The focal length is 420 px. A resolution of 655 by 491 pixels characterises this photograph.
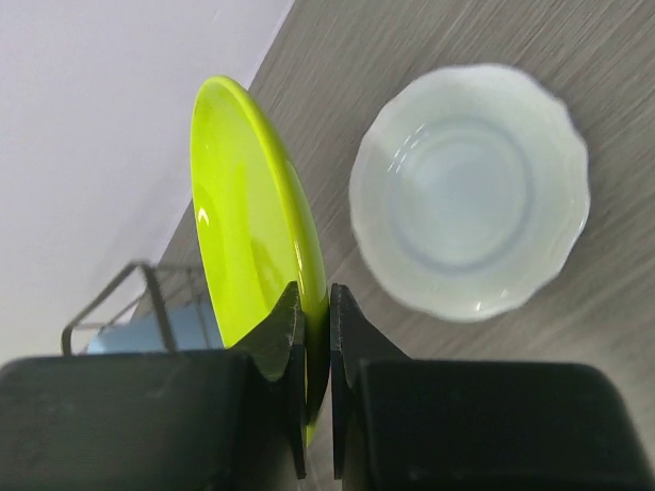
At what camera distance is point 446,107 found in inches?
9.80

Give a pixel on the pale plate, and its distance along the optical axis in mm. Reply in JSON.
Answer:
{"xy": [470, 203], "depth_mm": 249}

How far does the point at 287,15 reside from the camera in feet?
1.165

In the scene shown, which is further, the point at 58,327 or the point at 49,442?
the point at 58,327

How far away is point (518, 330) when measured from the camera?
240 millimetres

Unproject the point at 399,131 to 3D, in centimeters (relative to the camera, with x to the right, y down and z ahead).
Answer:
(4.8, -7.5, 27.4)

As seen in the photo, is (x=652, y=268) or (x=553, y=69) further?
(x=553, y=69)

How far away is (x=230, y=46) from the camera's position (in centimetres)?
36.5

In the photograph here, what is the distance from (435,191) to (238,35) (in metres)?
0.229

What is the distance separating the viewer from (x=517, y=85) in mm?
220

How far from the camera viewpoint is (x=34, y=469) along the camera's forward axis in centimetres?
2.9

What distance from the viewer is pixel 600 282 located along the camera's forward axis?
21.2cm

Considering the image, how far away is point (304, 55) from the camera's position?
1.127ft

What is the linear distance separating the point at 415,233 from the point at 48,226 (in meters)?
0.366

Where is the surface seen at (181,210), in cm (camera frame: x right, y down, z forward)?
(-17.1, -4.1, 49.0)

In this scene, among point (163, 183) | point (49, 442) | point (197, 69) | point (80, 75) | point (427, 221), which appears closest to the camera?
point (49, 442)

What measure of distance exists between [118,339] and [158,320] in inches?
3.07

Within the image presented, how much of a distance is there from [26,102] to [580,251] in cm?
39.2

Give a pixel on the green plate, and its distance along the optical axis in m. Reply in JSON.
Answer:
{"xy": [248, 234], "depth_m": 0.199}
